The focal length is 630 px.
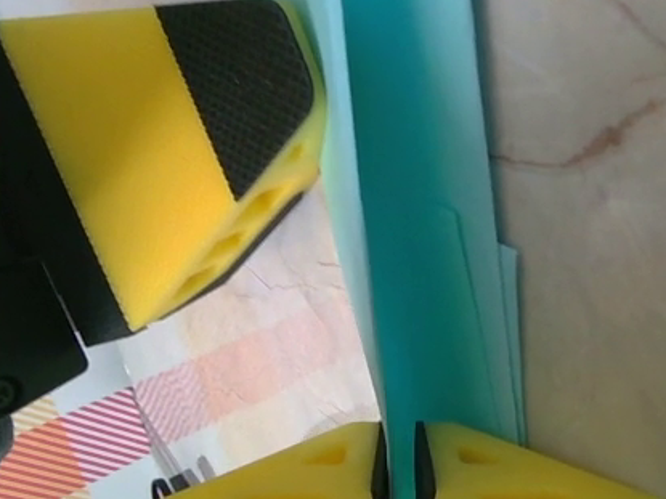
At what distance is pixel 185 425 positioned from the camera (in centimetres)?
40.7

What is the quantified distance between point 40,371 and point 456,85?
3.77 inches

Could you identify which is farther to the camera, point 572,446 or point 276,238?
point 276,238

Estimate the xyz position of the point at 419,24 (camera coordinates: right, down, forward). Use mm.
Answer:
(10, -25, 69)

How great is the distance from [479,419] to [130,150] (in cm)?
6.4

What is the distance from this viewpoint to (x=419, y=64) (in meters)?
0.071

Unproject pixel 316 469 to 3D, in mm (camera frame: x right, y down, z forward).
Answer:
(-2, 26, 75)

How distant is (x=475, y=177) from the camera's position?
7.1 cm

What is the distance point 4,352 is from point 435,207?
0.279 ft

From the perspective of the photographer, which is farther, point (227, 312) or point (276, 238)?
point (227, 312)

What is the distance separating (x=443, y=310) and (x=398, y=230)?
0.040 ft

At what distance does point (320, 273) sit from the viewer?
0.418 ft

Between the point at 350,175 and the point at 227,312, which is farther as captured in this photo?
the point at 227,312

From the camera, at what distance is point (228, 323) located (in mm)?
212

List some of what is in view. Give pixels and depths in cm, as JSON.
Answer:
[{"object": "paper", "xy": [408, 150], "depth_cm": 7.7}]

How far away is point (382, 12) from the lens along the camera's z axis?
7.3 cm

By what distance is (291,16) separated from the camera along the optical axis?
0.081m

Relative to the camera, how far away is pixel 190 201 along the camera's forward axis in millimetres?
96
